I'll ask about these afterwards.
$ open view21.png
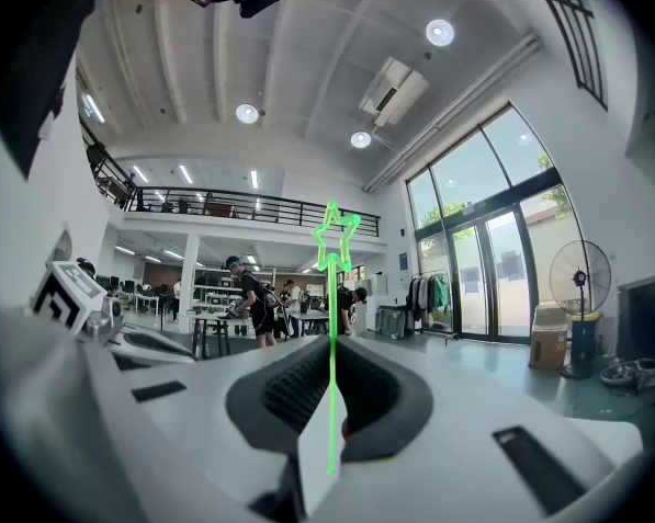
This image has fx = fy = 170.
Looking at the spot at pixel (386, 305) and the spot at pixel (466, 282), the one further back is the spot at pixel (386, 305).
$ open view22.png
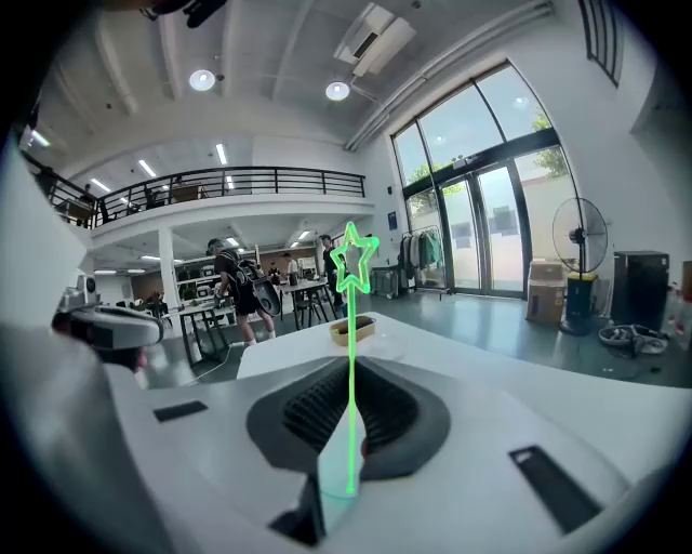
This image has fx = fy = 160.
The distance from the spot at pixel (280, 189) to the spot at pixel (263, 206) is 0.8 m.
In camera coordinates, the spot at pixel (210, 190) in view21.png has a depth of 4.1 m.
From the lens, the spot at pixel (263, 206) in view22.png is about 3.4 m away.
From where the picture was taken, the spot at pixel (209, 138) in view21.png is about 4.2 m away.
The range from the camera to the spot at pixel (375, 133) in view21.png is 4.4 m.
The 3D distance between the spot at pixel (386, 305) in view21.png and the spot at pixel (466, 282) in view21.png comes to 2.5 m.
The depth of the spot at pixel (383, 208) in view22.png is 4.6 m.
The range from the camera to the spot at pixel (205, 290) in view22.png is 3.1 m.
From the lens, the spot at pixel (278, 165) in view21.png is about 5.0 m away.
